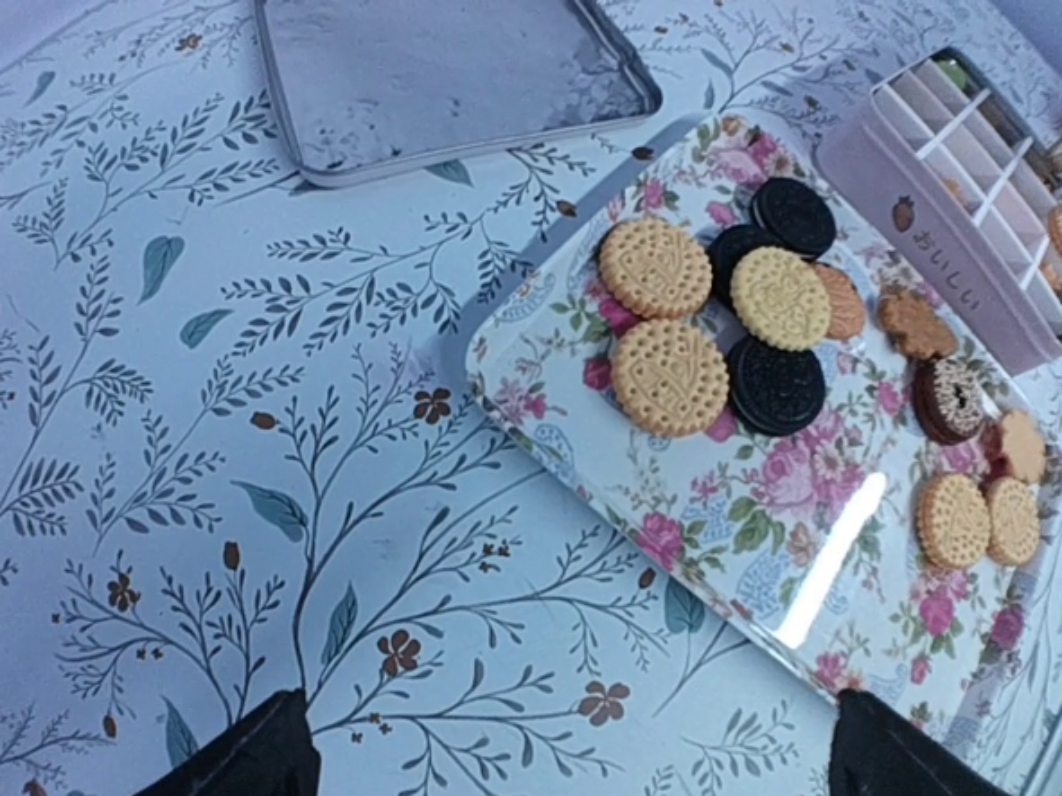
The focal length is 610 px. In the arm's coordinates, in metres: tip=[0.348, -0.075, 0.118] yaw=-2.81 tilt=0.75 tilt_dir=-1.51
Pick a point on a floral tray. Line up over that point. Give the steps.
Floral tray: pixel (787, 530)
Going straight down, the gripper lands at: (492, 658)
Gap right in the picture ≈ 0.120 m
Gap up in the picture ≈ 0.047 m
Picture right, in the arm's axes = (cos(yaw), sin(yaw)) = (cos(-2.81), sin(-2.81)) = (-0.946, -0.326)
Picture up, in the arm's axes = (-sin(yaw), cos(yaw)) = (0.326, -0.946)
Move = gap right · picture right + gap up · picture up = 0.120 · (-0.946, -0.326) + 0.047 · (0.326, -0.946) = (-0.098, -0.084) m
New position = tip + move = (0.348, -0.075) + (-0.098, -0.084) = (0.250, -0.159) m
Length of the move = √((-0.098)² + (-0.084)²) = 0.129 m
Already lined up (within 0.02 m)? 0.129 ≥ 0.02, so no
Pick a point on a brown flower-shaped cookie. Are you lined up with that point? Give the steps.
Brown flower-shaped cookie: pixel (920, 336)
Going straight down, the gripper lands at: (492, 658)
Gap right in the picture ≈ 0.209 m
Gap up in the picture ≈ 0.141 m
Picture right, in the arm's axes = (cos(yaw), sin(yaw)) = (cos(-2.81), sin(-2.81)) = (-0.946, -0.326)
Picture up, in the arm's axes = (-sin(yaw), cos(yaw)) = (0.326, -0.946)
Move = gap right · picture right + gap up · picture up = 0.209 · (-0.946, -0.326) + 0.141 · (0.326, -0.946) = (-0.152, -0.202) m
New position = tip + move = (0.348, -0.075) + (-0.152, -0.202) = (0.196, -0.277) m
Length of the move = √((-0.152)² + (-0.202)²) = 0.253 m
Lined up (within 0.02 m)? 0.253 ≥ 0.02, so no
